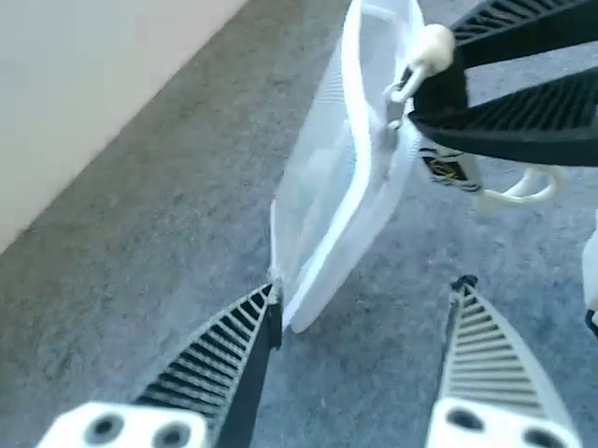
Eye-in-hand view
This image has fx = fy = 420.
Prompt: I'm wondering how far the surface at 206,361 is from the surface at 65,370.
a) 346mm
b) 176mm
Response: a) 346mm

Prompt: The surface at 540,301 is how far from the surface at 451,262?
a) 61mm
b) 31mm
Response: a) 61mm

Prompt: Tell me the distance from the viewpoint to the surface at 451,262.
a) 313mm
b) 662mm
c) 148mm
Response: a) 313mm

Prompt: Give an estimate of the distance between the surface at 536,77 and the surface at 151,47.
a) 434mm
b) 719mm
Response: a) 434mm

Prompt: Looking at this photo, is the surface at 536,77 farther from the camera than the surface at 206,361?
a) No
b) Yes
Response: b) Yes

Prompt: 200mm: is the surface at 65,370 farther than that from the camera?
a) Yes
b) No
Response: a) Yes

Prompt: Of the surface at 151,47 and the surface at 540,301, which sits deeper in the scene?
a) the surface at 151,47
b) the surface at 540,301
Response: a) the surface at 151,47

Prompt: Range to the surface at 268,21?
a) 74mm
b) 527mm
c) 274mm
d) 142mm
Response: b) 527mm

